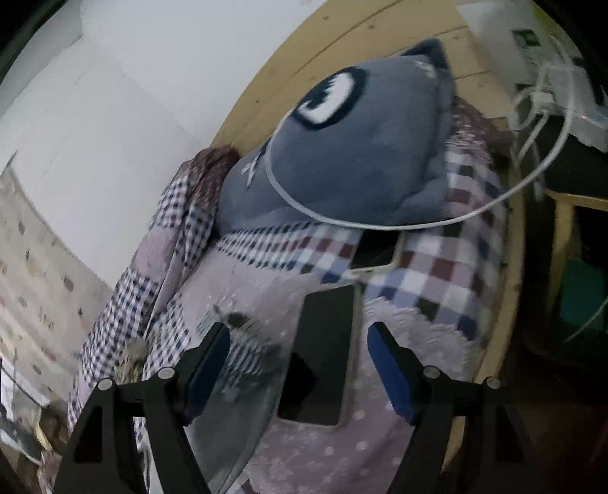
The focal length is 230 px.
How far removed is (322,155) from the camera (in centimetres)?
27.2

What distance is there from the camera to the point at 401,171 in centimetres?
22.5

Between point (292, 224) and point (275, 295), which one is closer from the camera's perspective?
point (275, 295)

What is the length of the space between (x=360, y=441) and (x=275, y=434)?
0.092m

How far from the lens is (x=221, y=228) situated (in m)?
1.010

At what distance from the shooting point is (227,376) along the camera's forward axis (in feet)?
0.664

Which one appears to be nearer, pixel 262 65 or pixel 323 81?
pixel 323 81

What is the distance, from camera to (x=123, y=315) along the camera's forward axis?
78.4 cm

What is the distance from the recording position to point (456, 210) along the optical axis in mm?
220

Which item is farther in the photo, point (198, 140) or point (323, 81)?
point (198, 140)

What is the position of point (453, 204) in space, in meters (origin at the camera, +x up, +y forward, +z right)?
(0.070, 0.226, 0.180)

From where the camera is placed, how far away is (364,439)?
16.0 centimetres

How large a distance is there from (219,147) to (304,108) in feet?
2.803

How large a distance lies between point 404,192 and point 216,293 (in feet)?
1.760

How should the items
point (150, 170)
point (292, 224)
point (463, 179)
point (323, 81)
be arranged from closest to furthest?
point (463, 179) → point (323, 81) → point (292, 224) → point (150, 170)

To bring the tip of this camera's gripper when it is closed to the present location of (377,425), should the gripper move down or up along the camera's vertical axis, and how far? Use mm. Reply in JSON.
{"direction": "down", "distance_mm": 107}

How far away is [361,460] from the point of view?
0.147 metres

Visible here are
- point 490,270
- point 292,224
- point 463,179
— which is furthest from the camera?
point 292,224

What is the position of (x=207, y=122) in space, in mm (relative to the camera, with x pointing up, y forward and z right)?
(768, 1034, -500)

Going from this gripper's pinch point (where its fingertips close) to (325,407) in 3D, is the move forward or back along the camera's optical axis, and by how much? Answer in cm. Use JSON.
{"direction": "forward", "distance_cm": 6.6}

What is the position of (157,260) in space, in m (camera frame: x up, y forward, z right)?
(0.015, 0.860, -0.596)

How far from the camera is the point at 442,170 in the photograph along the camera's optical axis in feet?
0.809

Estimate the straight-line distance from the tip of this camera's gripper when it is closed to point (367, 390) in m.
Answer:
0.119

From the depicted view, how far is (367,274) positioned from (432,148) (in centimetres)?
19.0

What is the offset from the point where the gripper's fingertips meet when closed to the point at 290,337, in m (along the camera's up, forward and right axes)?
(-0.056, 0.158, -0.012)

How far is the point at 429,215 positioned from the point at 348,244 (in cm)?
13.6

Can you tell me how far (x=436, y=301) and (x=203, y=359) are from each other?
0.210m
